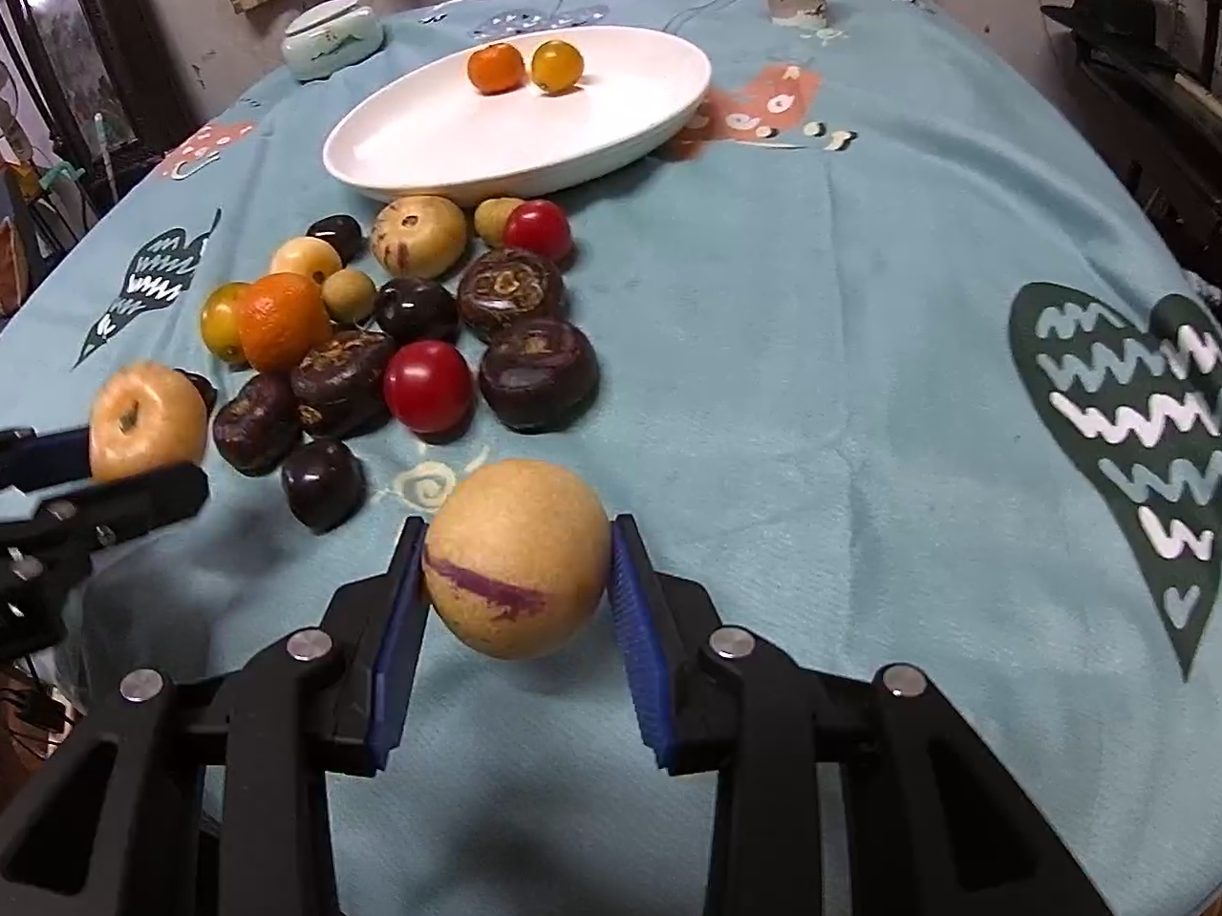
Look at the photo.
Which way should the white plate at (427,133) be pushed to move it toward the nearest side edge of the photo, left or right?
left
Stitching this image onto the left end of a panorama, would the red tomato at (427,383) sit nearer the stitch line than the far edge?
no
